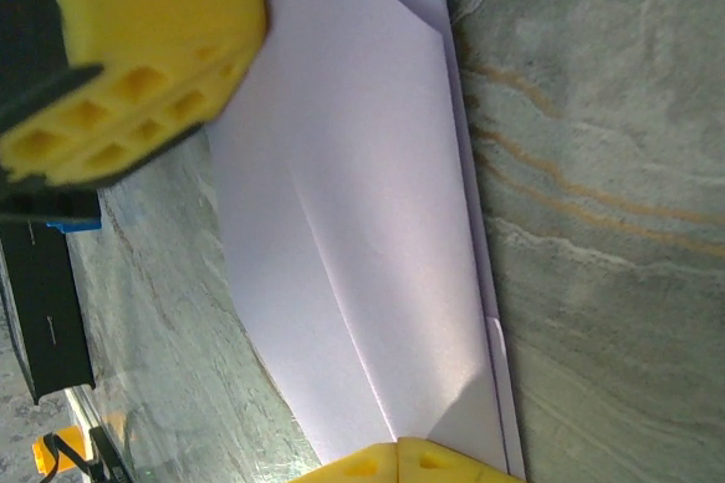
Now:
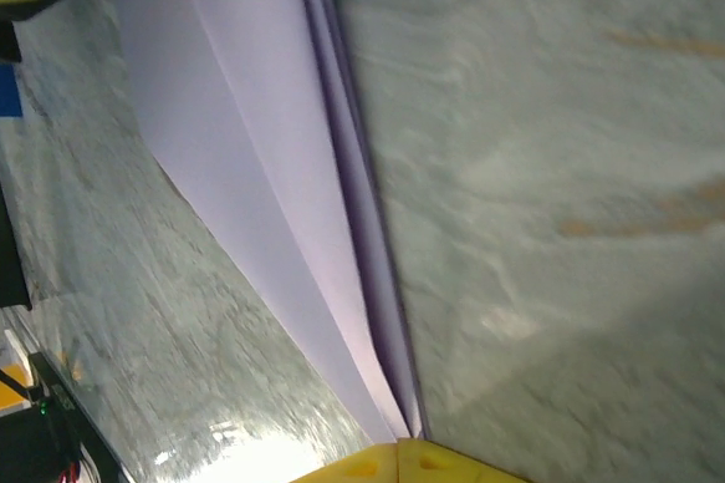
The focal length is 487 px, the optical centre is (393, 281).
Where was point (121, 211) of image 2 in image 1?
[204, 363]
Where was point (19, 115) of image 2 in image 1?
[97, 227]
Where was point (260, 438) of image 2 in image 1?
out of view
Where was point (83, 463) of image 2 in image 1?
out of view
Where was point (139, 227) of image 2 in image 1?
[225, 389]
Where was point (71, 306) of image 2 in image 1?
[139, 411]
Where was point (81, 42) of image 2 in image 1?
[171, 200]
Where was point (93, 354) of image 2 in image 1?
[161, 464]
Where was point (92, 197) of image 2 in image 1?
[172, 334]
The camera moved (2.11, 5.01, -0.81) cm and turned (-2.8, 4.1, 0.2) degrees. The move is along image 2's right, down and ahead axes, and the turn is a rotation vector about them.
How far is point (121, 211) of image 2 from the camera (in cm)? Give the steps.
Same point in image 1: (204, 363)
Lens distortion: small
Corrected for the turn = (204, 363) rotated by (2.8, -4.1, -0.2) degrees = (164, 342)
Parallax in y = 342 − 211 = 131 px
Pixels from centre = 342 − 281 = 61 px
Depth = (focal length × move down − pixels from centre × move ahead) / parallax = (487 × 5.01 − 61 × (-0.81)) / 131 = (2439.87 − (-49.41)) / 131 = 2489.28 / 131 = 19.0 cm
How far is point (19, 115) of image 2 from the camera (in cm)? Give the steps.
Same point in image 1: (97, 227)
Lens distortion: small
Corrected for the turn = (97, 227) rotated by (2.8, -4.1, -0.2) degrees = (44, 201)
Parallax in y = 201 − 115 = 86 px
Pixels from centre = 201 − 281 = -80 px
Depth = (focal length × move down − pixels from centre × move ahead) / parallax = (487 × 5.01 − (-80) × (-0.81)) / 86 = (2439.87 − 64.8) / 86 = 2375.07 / 86 = 27.6 cm
